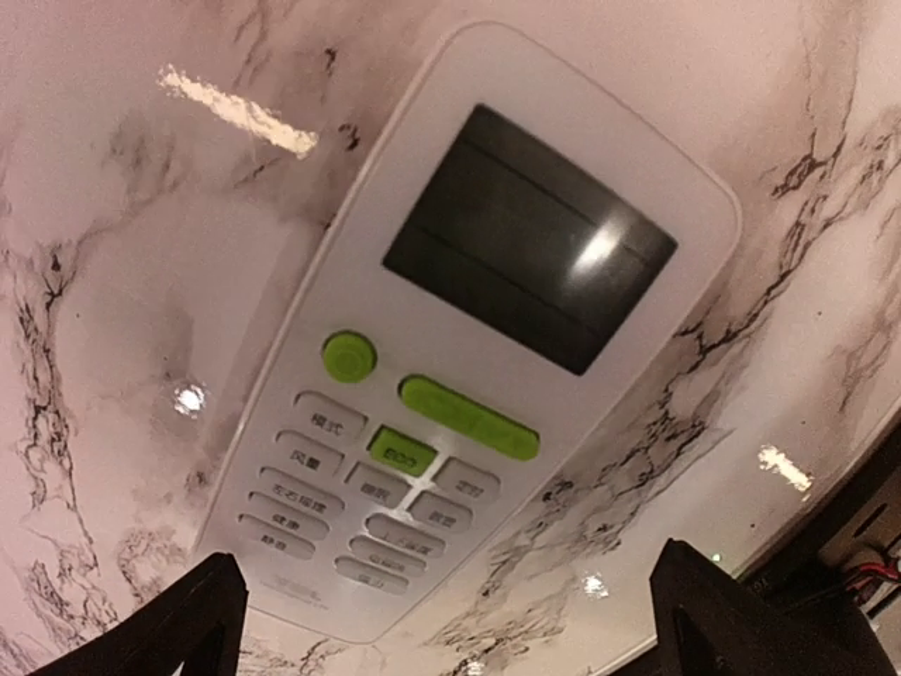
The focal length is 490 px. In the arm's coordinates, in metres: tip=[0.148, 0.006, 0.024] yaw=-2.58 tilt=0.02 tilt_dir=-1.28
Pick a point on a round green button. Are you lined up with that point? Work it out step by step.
Round green button: at (348, 355)
Spot straight below the gripper: (449, 565)
Gap right in the image ≈ -0.016 m
Gap up in the image ≈ 0.051 m
Image right, in the arm's axes = (cos(yaw), sin(yaw)) = (cos(-2.58), sin(-2.58)) = (-0.846, -0.533)
Image up, in the arm's axes = (-sin(yaw), cos(yaw)) = (0.533, -0.846)
Move = gap right · image right + gap up · image up = -0.016 · (-0.846, -0.533) + 0.051 · (0.533, -0.846) = (0.041, -0.035) m
Target = tip + move = (0.148, 0.006) + (0.041, -0.035) = (0.189, -0.029) m
Length of the move = √(0.041² + (-0.035)²) = 0.054 m
Lined up (within 0.02 m)? 0.054 ≥ 0.02, so no
